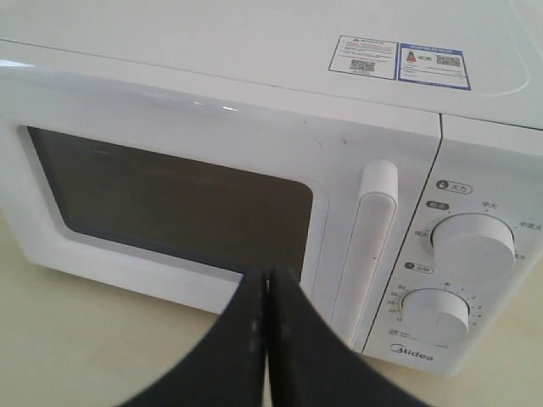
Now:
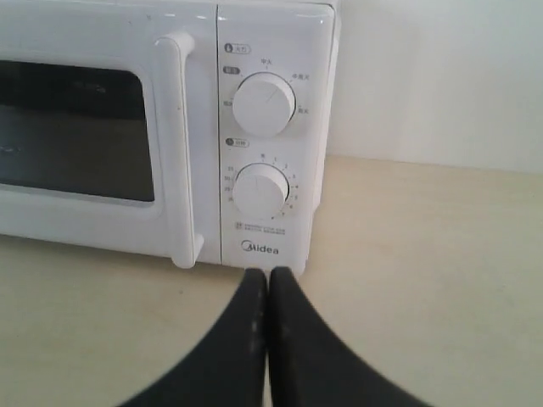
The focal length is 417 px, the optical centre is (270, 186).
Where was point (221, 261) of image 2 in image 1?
[361, 352]
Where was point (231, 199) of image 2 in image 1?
[392, 311]
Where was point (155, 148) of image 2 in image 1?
[314, 256]
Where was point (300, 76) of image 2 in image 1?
[530, 225]
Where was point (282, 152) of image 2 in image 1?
[474, 285]
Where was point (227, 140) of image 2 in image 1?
[407, 263]
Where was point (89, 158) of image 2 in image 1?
[231, 245]
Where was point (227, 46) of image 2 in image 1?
[442, 182]
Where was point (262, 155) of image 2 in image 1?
[446, 283]
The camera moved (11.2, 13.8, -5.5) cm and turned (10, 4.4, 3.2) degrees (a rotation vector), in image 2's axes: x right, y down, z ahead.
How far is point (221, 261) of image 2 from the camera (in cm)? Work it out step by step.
Match in image 1: (361, 352)
Lens distortion: small
Corrected for the turn = (361, 352) rotated by (-10, -4.4, -3.2) degrees = (346, 435)
Shift in y = 435 - 261 = 174 px
Pixels from centre = 435 - 186 = 249 px
Depth = (focal length × move down - pixels from centre × move ahead) / shift = (417 × 13.8 - 249 × (-5.5)) / 174 = (5754.6 - (-1369.5)) / 174 = 7124.1 / 174 = 40.9 cm
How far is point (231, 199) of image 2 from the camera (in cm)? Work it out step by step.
Match in image 1: (392, 311)
Lens distortion: small
Corrected for the turn = (392, 311) rotated by (-10, -4.4, -3.2) degrees = (374, 385)
Shift in y = 385 - 199 = 186 px
Pixels from centre = 385 - 186 = 199 px
Depth = (focal length × move down - pixels from centre × move ahead) / shift = (417 × 13.8 - 199 × (-5.5)) / 186 = (5754.6 - (-1094.5)) / 186 = 6849.1 / 186 = 36.8 cm
